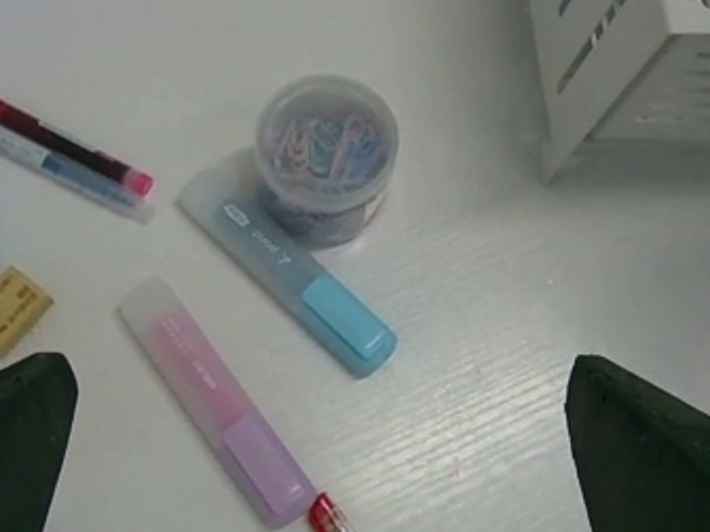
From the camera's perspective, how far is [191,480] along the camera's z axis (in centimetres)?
33.9

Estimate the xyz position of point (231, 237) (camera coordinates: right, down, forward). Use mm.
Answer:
(-55, -13, 366)

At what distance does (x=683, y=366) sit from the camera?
0.377 m

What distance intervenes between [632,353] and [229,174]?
0.664 feet

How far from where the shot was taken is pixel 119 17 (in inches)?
15.94

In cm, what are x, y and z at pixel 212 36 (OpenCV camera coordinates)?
(-7.0, -11.3, 40.7)

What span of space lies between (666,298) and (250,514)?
8.42 inches

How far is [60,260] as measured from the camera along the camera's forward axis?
1.191ft

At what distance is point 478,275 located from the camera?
381mm

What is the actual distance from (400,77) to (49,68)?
169 millimetres

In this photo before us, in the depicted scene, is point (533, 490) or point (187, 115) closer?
point (533, 490)

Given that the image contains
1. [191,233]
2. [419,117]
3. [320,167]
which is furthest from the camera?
[419,117]

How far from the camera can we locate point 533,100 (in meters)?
0.414

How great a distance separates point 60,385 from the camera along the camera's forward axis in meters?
0.147

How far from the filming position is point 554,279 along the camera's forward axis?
0.384 meters

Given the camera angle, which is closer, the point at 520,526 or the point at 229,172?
the point at 520,526

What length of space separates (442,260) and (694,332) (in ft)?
0.399

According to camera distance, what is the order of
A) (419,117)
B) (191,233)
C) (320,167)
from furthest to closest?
(419,117)
(191,233)
(320,167)

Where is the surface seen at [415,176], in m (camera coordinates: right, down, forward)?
(0.028, -0.043, 0.395)

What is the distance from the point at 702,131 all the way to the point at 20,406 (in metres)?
0.340

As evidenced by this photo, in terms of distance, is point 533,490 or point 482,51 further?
point 482,51

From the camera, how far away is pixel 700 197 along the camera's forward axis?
40.6 centimetres

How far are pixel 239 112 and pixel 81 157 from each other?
0.249 feet
